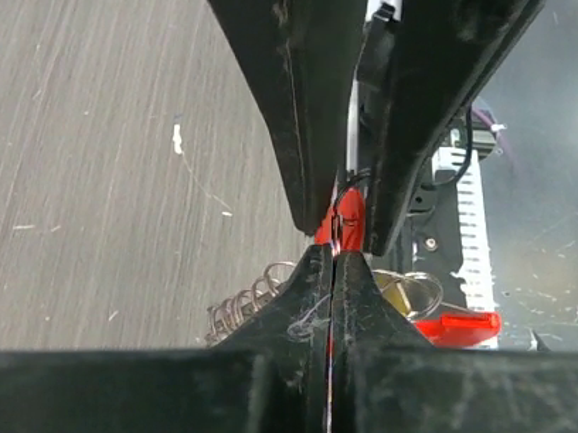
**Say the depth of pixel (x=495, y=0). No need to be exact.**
Around 7 cm.

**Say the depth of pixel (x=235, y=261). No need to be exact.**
Around 48 cm.

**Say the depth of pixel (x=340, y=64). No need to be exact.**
Around 12 cm.

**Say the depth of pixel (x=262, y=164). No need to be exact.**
Around 52 cm.

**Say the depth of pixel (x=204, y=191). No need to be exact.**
Around 50 cm.

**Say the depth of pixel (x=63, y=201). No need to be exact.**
Around 50 cm.

